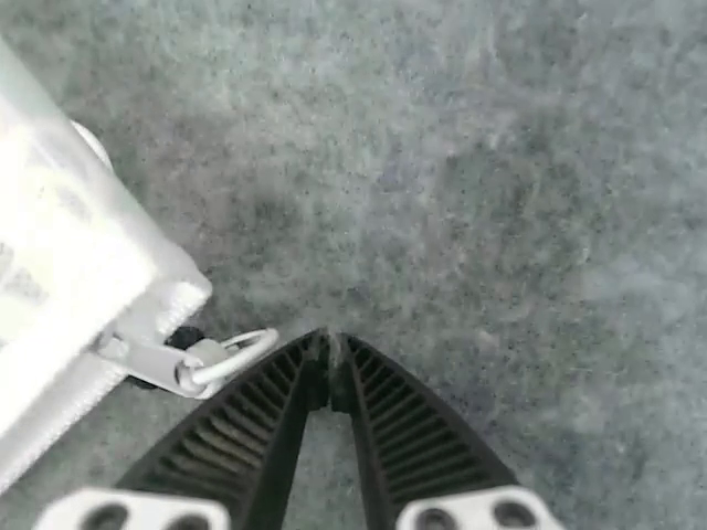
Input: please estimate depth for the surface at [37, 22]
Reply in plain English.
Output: Roughly 14.5cm.
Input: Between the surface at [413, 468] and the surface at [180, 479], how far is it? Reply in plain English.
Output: Straight line: 3.9cm.
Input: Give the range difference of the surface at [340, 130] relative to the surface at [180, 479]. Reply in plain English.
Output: It's 5.7cm deeper.
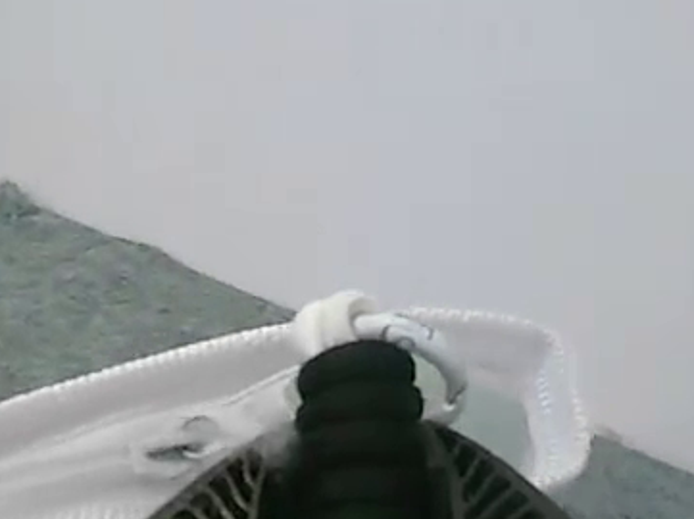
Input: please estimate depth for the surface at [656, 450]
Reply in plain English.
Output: Roughly 44.5cm.
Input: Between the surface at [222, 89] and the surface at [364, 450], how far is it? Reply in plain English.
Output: Straight line: 38.1cm.
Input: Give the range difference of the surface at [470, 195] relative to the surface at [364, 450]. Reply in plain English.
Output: It's 32.2cm deeper.
